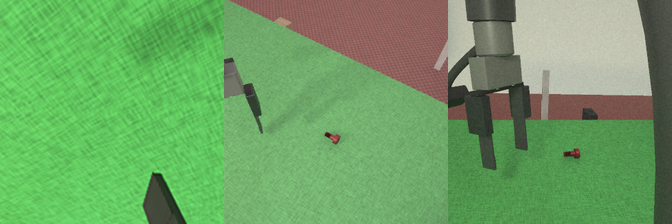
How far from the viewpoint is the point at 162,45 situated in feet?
0.537

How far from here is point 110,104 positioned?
0.609 ft

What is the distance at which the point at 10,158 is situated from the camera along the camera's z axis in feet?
0.667

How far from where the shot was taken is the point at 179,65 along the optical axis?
17.6 centimetres

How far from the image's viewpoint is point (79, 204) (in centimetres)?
26.4

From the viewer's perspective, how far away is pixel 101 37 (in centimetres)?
15.1
